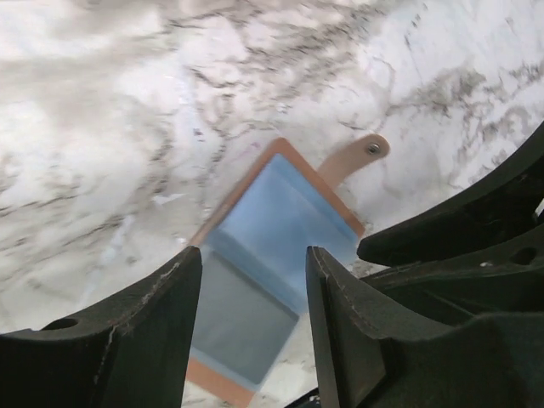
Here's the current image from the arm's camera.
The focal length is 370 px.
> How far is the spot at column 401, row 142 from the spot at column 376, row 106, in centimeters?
approx. 4.0 cm
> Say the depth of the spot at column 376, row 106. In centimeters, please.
approx. 28.9 cm
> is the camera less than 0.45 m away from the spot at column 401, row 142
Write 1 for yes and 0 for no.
1
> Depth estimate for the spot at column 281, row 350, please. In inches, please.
approx. 10.2 in
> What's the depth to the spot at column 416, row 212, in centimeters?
approx. 32.2 cm
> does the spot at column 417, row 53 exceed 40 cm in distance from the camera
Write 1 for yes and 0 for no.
0
